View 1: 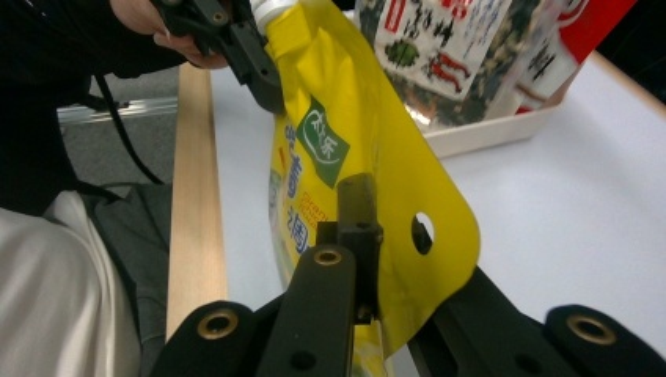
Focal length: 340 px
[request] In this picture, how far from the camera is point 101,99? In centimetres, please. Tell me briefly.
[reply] About 130.1 centimetres from the camera.
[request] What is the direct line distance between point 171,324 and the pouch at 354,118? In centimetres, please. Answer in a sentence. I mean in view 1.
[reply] I get 25.4 centimetres.
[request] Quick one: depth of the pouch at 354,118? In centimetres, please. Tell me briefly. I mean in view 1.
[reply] 9.7 centimetres from the camera.
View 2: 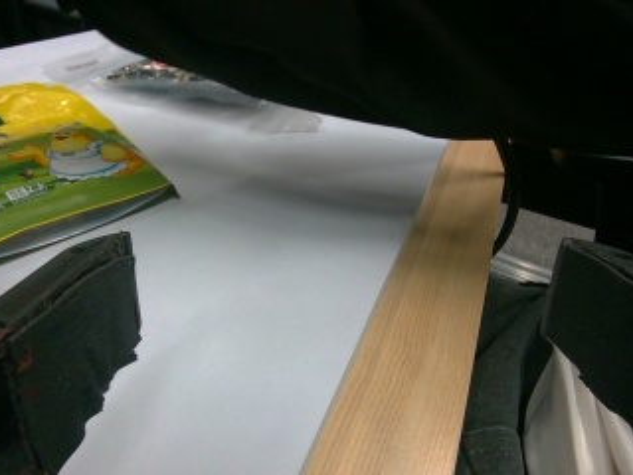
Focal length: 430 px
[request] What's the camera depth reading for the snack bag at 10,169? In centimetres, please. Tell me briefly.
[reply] 23.5 centimetres, roughly.
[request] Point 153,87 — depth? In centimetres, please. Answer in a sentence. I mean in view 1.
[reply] It's roughly 140.0 centimetres from the lens.
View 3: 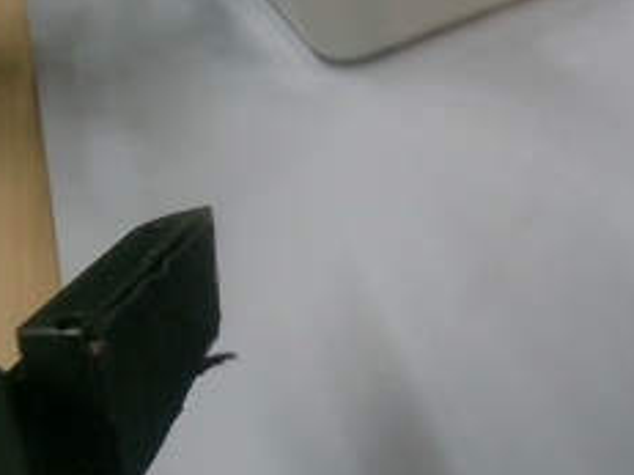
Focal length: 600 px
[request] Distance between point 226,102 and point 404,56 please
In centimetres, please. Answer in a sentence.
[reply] The distance is about 8.4 centimetres.
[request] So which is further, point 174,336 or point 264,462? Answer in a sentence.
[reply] That's point 264,462.
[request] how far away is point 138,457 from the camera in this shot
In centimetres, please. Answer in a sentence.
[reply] The camera is 7.3 centimetres from point 138,457.
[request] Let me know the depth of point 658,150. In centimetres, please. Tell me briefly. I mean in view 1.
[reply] Roughly 35.9 centimetres from the viewpoint.
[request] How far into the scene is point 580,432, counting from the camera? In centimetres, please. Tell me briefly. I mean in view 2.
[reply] About 18.8 centimetres from the camera.
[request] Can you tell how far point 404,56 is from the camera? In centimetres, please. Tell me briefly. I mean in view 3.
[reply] Close to 27.1 centimetres.
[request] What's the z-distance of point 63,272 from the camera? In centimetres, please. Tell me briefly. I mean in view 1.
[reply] Roughly 26.9 centimetres from the viewpoint.
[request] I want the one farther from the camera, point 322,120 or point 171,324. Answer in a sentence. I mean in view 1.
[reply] That's point 171,324.
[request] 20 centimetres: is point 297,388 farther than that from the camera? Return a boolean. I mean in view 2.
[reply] false
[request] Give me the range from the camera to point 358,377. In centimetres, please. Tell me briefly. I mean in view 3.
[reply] Roughly 17.6 centimetres.
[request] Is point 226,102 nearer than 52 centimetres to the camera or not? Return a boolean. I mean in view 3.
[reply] true
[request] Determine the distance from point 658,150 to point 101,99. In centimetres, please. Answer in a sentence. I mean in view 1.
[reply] That's roughly 158.0 centimetres.
